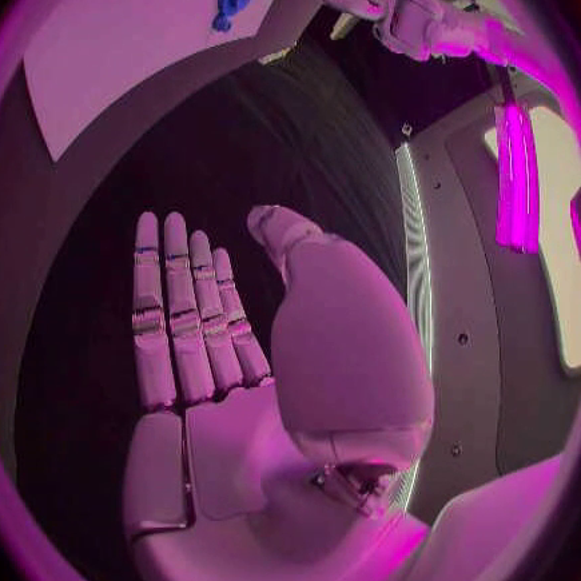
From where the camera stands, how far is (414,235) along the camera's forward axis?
5.513 feet

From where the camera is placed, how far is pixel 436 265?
139.6 cm

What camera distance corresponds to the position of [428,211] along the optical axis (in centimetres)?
159.9

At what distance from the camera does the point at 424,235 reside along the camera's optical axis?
5.192 ft

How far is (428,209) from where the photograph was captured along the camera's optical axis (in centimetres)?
160.4

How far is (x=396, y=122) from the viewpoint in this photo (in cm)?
188.7

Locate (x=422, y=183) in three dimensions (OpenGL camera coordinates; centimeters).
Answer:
(164.7, 101.9, -172.6)

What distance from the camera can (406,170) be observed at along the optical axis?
1987mm

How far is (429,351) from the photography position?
1223 mm

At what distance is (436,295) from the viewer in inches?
52.16

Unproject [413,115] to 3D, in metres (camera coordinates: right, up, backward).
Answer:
(1.764, 1.909, -1.709)
